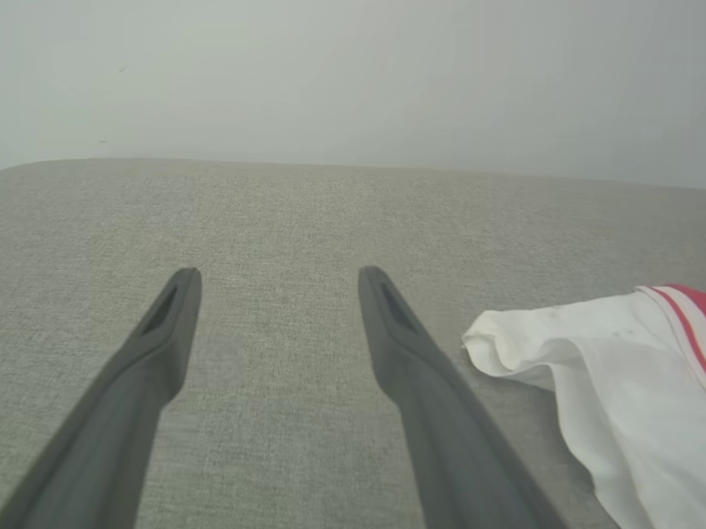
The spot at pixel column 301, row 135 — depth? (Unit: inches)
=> 22.6
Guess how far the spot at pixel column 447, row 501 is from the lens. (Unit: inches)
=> 2.4
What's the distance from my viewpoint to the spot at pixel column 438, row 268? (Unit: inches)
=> 10.3
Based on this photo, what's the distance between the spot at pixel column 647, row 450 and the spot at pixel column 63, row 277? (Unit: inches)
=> 11.9
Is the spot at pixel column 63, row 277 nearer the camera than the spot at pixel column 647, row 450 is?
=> no
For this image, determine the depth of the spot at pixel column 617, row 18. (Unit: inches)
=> 19.7
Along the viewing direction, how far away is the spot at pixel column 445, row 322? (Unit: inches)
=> 8.8
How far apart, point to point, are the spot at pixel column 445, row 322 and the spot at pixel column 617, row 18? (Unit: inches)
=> 19.9
